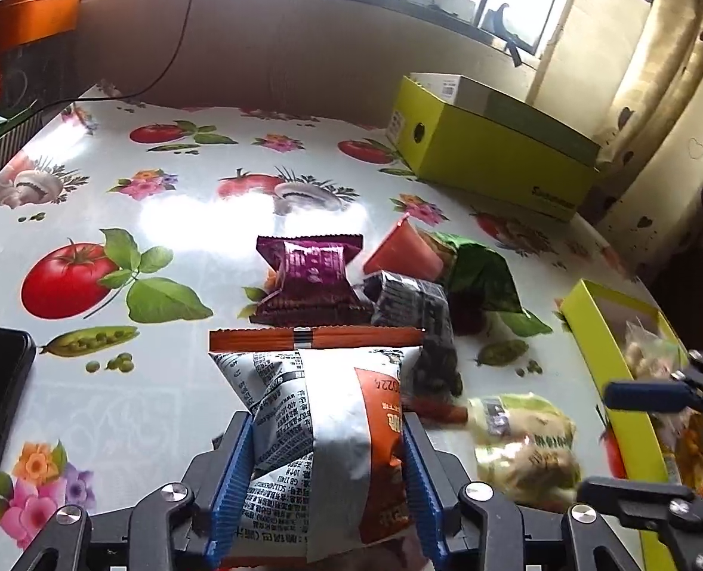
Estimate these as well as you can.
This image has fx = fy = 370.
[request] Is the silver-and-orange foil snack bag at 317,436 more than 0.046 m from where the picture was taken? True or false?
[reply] true
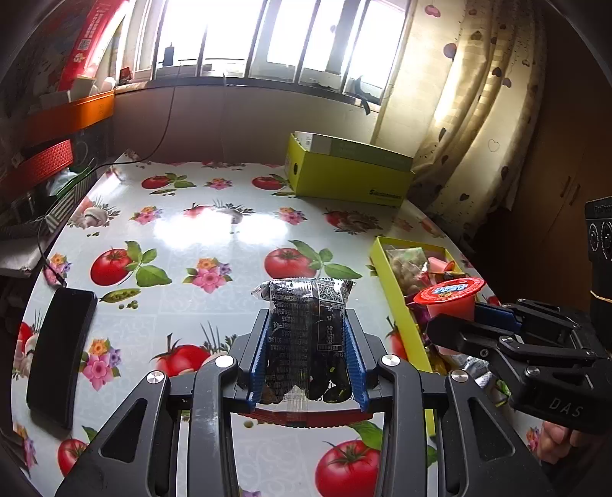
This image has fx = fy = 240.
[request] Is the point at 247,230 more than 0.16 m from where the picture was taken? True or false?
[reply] true
